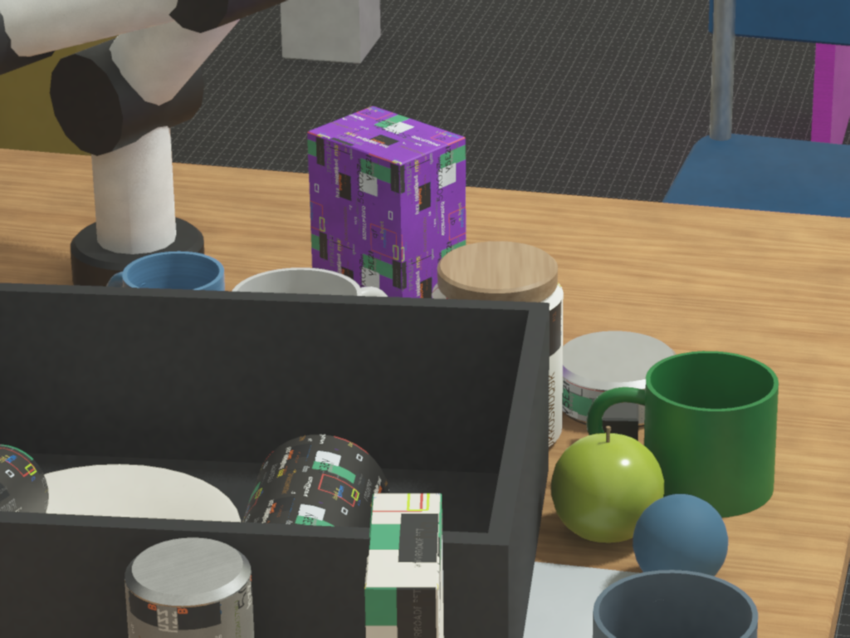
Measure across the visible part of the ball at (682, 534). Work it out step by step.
Real span ≈ 5.5 cm
Endpoints: (634, 531), (727, 537)
Span in the image = sqrt((727 - 634)^2 + (537 - 531)^2) = 93 px
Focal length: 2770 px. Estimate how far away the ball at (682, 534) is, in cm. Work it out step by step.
Distance = focal length * real span / span in the image = 2770 * 5.5 / 93 = 163.8 cm
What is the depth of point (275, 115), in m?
4.929
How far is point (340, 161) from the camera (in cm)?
186.9
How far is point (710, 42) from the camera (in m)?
5.236
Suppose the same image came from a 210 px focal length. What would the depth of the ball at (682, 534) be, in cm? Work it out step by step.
Distance = focal length * real span / span in the image = 210 * 5.5 / 93 = 12.4 cm
